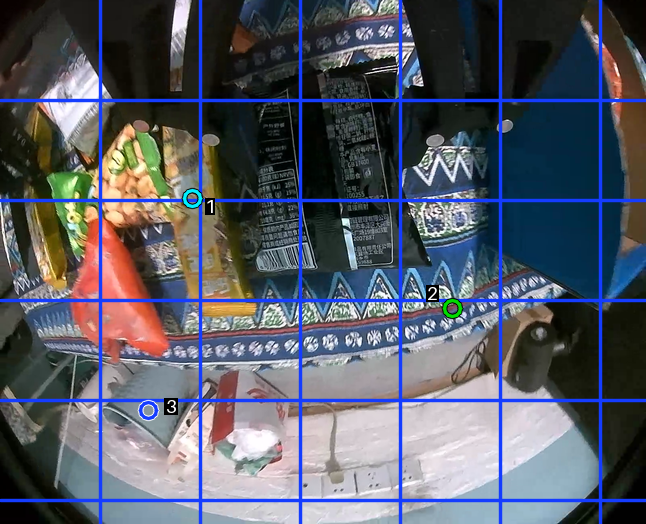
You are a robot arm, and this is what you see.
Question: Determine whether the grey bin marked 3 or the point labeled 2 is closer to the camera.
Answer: point labeled 2

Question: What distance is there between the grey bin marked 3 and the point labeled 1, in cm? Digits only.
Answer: 69.8

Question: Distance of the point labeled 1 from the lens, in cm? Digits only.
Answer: 12.7

